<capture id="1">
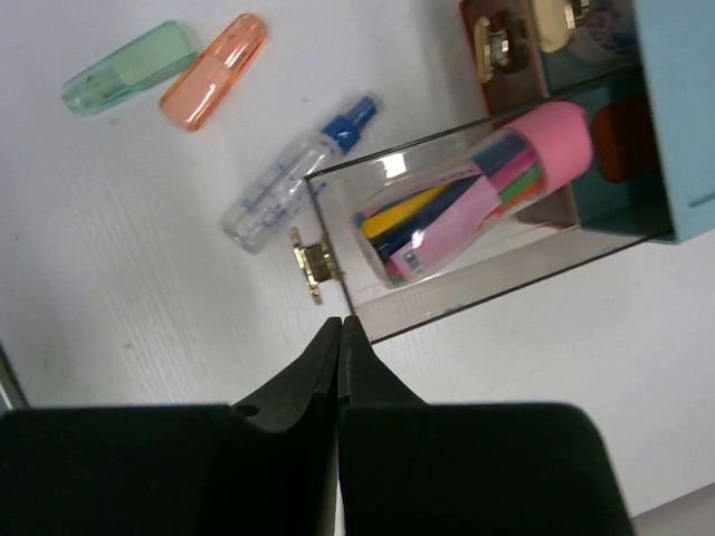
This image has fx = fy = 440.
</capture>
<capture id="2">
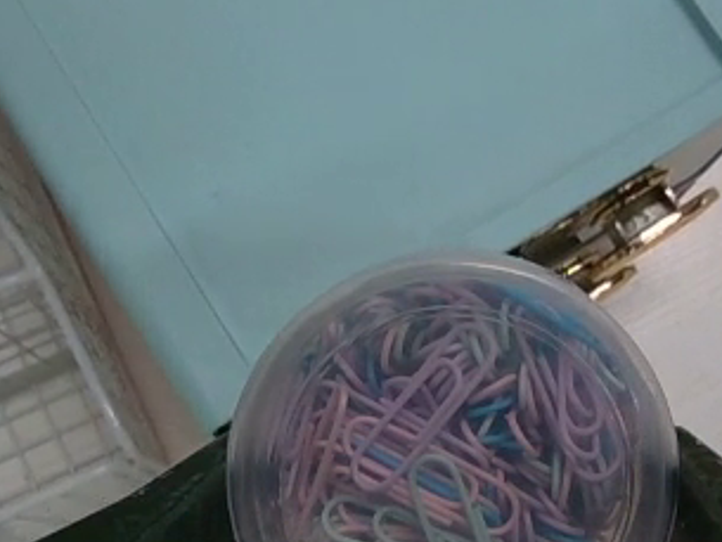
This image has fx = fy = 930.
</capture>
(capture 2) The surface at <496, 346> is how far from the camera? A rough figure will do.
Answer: Depth: 5 in.
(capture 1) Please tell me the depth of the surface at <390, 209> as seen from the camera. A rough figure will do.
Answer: Roughly 8 in.
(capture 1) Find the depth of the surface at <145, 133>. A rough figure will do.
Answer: I'd estimate 11 in.
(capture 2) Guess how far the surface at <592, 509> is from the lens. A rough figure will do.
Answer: 5 in from the camera.
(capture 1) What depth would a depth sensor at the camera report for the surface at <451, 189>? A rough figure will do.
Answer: Estimated at 8 in.
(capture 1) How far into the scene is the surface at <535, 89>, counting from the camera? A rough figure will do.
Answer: Maybe 10 in.
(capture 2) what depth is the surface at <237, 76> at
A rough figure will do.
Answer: I'd estimate 8 in.
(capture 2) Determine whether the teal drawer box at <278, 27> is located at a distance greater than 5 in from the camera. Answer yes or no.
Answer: yes
